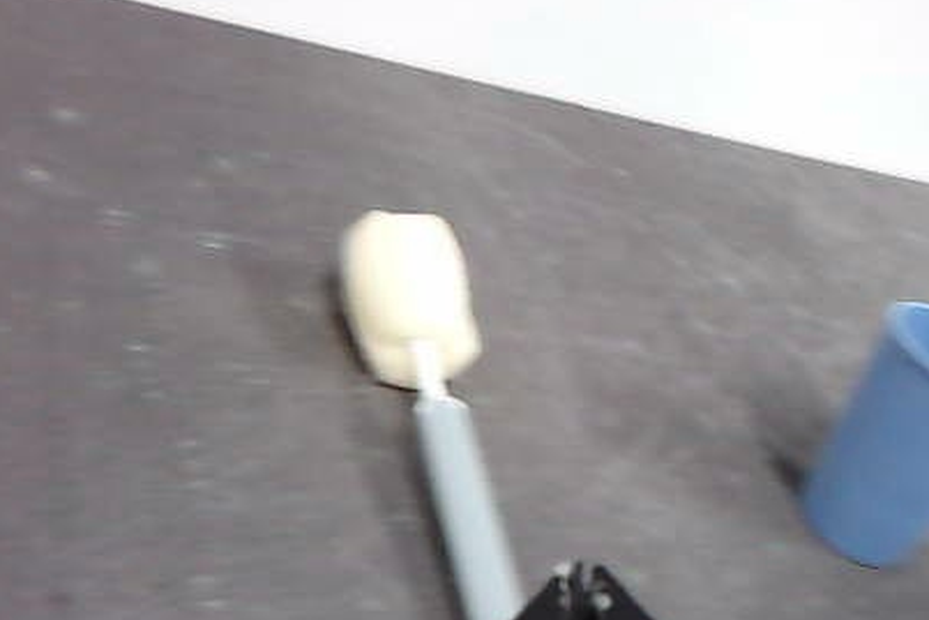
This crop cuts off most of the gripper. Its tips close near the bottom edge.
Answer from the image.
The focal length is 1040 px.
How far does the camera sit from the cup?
The cup sits about 45.3 cm away.

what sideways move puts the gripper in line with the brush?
For the brush: 6.0 cm to the left.

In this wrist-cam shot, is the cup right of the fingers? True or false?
true

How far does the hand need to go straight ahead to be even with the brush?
Around 27.3 cm forward.

